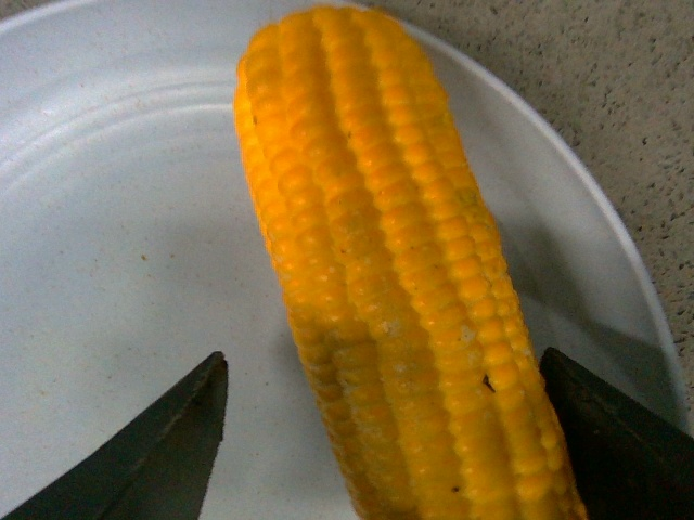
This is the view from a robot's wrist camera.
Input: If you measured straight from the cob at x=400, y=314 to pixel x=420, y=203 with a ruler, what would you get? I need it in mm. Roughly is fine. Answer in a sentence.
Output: A string stretched from the cob at x=400, y=314 to pixel x=420, y=203 would measure 21 millimeters.
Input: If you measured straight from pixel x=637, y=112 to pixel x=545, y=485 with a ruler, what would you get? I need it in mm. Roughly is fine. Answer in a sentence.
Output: A string stretched from pixel x=637, y=112 to pixel x=545, y=485 would measure 123 millimeters.
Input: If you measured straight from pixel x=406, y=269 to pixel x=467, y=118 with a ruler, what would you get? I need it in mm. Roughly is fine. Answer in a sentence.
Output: A string stretched from pixel x=406, y=269 to pixel x=467, y=118 would measure 53 millimeters.
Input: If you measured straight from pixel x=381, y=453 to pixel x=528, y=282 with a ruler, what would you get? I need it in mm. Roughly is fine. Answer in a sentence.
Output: A string stretched from pixel x=381, y=453 to pixel x=528, y=282 would measure 64 millimeters.
